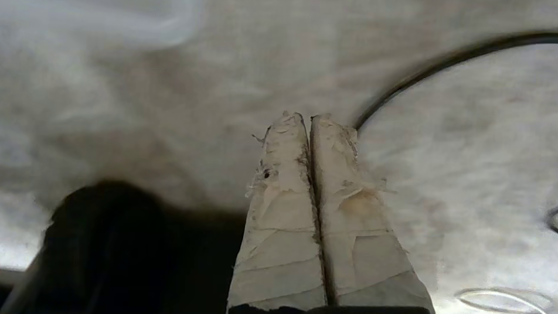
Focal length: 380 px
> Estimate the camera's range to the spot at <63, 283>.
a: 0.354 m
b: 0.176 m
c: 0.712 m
a
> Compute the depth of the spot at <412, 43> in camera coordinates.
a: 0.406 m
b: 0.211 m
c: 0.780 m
b
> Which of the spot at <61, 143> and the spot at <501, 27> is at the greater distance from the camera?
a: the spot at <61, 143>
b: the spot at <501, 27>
a
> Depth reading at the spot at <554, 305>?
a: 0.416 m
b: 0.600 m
b
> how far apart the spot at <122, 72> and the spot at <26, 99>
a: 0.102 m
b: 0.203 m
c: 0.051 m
a
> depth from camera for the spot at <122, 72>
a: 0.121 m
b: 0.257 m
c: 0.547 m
b
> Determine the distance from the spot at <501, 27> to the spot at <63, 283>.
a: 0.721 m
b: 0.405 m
b
